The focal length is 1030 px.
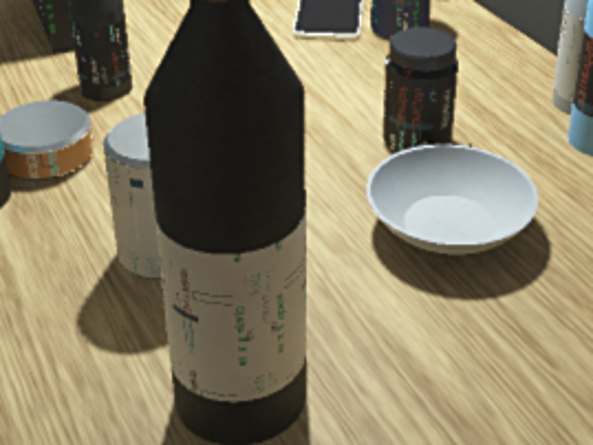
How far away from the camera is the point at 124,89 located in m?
1.02

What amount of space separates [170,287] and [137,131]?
188 millimetres

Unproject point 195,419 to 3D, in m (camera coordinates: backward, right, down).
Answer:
(-0.670, -0.063, 0.123)

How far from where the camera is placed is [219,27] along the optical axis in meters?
0.52

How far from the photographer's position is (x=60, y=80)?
104.7 cm

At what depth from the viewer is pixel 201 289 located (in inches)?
23.45

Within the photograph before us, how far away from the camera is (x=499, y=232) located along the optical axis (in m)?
0.83

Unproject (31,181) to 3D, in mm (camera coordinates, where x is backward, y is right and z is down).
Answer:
(-906, -227, -37)

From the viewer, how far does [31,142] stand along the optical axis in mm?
892

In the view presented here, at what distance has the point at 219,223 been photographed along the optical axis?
564mm

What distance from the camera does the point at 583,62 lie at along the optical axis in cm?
89.0

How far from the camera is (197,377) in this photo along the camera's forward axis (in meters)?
0.64

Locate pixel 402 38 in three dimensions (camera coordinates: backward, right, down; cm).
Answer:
(-89.1, 9.3, -16.2)
